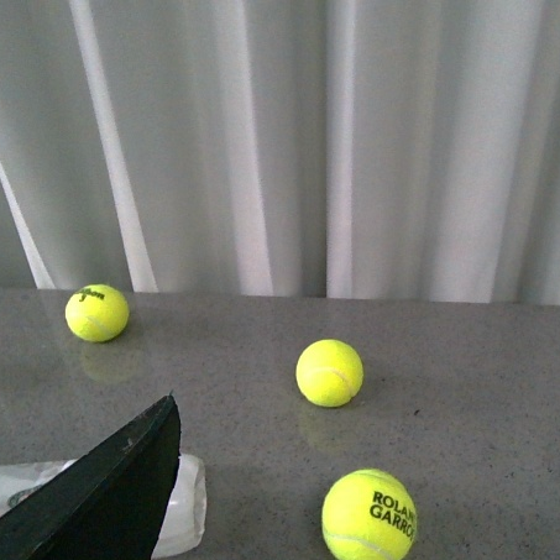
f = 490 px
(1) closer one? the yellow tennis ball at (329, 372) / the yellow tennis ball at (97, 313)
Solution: the yellow tennis ball at (329, 372)
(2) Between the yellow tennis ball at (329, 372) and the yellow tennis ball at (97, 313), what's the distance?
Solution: 11.8 inches or so.
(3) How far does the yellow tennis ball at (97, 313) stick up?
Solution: Its top is 2.5 inches up.
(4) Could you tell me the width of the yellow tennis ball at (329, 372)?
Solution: Around 2.6 inches, I'd say.
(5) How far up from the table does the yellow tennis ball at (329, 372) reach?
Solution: It's 2.5 inches tall.
